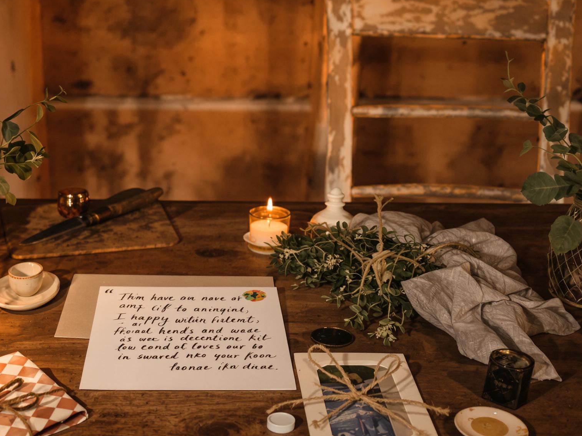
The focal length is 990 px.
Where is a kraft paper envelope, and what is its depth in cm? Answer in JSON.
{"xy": [92, 286], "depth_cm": 94.5}
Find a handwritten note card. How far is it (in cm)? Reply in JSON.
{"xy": [189, 340], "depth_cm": 84.7}
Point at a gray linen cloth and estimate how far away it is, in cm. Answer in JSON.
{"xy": [477, 292], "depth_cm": 84.1}
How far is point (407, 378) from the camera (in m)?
0.789
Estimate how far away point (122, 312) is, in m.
0.890
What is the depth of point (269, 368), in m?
0.806
